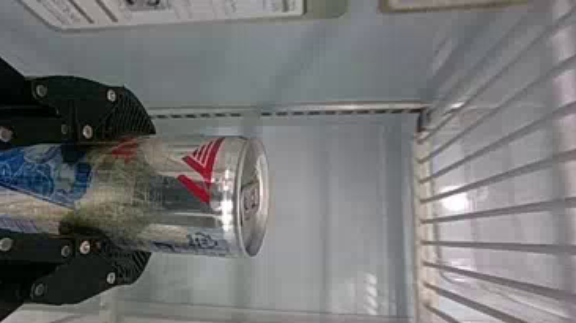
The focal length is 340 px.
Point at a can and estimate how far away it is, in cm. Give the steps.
Pixel: (169, 193)
Edge pixels: (120, 246), (124, 140)
Apparent size = sqrt((124 - 120)**2 + (246 - 140)**2) = 106 px
True size ~ 4.4 cm
Distance from the camera = focal length * true size / apparent size = 340 * 4.4 / 106 = 14.1 cm
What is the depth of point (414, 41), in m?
0.194
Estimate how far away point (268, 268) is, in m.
0.322
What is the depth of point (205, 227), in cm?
12.8
